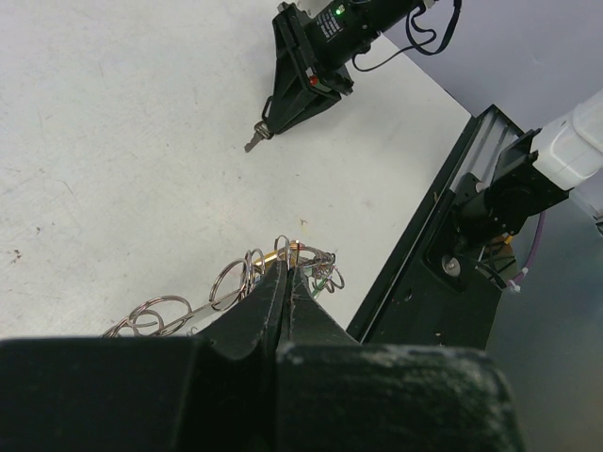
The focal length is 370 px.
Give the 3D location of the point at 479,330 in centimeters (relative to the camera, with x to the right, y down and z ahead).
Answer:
(22.2, 12.3, 45.4)

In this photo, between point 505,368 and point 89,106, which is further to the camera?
point 505,368

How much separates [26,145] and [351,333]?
35.8cm

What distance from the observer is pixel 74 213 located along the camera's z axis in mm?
325

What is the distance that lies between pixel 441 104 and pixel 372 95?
14.9cm

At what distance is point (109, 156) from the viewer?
0.359 metres

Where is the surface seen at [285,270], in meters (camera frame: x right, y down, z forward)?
(-0.005, 0.015, 0.135)

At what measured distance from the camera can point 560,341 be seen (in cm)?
50.5

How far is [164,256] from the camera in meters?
0.341

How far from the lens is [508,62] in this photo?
62.4cm

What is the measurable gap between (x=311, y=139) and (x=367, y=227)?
133 millimetres

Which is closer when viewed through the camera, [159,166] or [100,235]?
[100,235]

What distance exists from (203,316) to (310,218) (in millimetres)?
162

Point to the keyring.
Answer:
(231, 282)

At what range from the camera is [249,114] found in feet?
1.477

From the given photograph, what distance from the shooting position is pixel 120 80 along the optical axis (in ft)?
1.306

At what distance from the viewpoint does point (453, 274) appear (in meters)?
0.466

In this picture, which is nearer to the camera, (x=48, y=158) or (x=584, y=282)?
(x=48, y=158)
